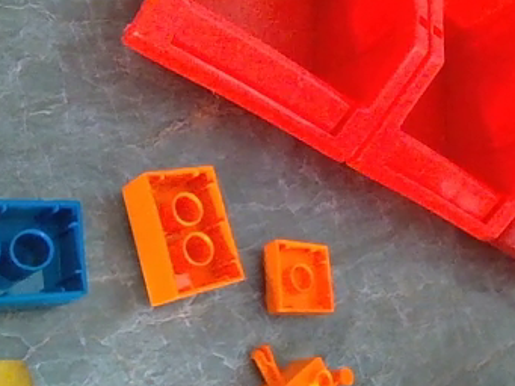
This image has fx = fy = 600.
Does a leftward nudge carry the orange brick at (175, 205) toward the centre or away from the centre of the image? away from the centre
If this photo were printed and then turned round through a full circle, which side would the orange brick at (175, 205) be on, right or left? left
